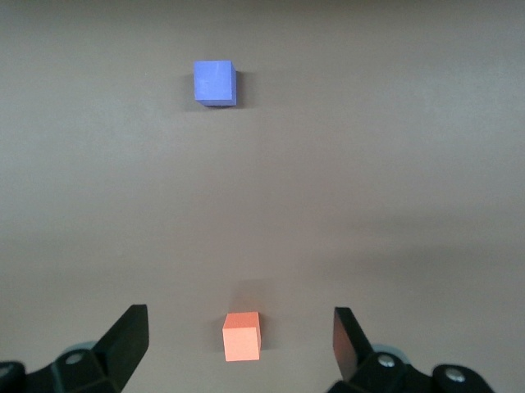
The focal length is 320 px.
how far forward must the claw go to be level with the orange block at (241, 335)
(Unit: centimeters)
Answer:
37.6cm
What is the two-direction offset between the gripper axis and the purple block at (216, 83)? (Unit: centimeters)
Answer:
left 6.2cm, up 20.1cm
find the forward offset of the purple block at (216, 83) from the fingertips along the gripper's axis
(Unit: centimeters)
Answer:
36.3cm
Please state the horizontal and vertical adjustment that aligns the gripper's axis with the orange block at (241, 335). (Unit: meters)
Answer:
left 0.027m, down 0.231m
